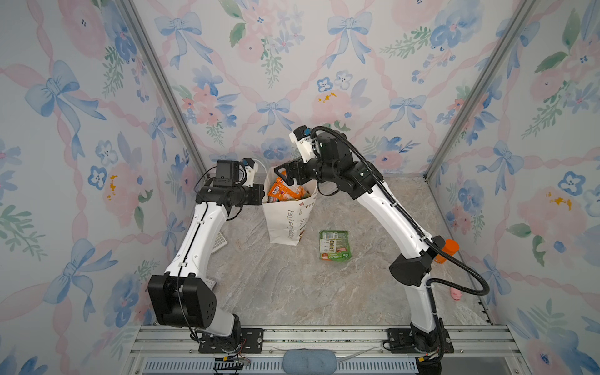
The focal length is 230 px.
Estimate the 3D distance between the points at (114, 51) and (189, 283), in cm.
71.5
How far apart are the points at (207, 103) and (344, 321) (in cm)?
98.7
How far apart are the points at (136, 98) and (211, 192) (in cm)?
50.0
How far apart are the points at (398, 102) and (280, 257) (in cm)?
80.2
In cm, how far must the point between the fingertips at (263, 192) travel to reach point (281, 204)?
8.2
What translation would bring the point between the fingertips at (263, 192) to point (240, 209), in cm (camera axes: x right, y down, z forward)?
-5.4, 5.3, -11.1
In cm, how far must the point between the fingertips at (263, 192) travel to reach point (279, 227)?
15.3
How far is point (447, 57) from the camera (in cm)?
83.6
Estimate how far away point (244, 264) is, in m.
0.925
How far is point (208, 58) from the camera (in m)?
0.838
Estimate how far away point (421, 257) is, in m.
0.492
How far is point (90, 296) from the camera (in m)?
0.587
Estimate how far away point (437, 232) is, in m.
1.028
